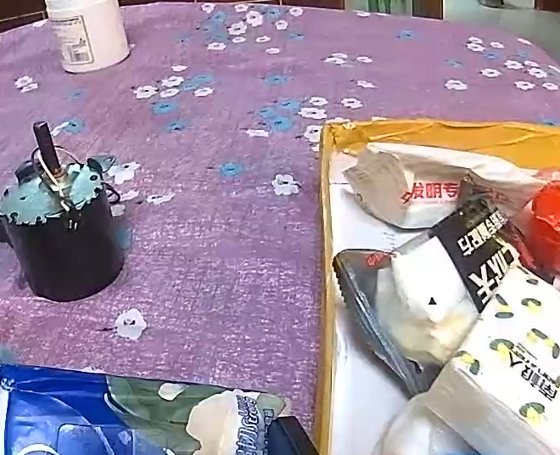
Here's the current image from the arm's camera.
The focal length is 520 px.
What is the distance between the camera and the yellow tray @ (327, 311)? approximately 19cm
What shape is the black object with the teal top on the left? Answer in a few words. Roughly cylindrical
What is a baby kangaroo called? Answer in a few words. A joey
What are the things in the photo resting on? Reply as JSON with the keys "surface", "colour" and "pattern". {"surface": "table covered with a cloth", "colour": "purple", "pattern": "white and blue flowers"}
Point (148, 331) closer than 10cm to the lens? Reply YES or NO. NO
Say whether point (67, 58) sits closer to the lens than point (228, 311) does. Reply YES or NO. NO
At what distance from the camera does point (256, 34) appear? approximately 64cm
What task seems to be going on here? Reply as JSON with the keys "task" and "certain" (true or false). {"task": "possibly picking up or sorting packaged items on a table", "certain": false}
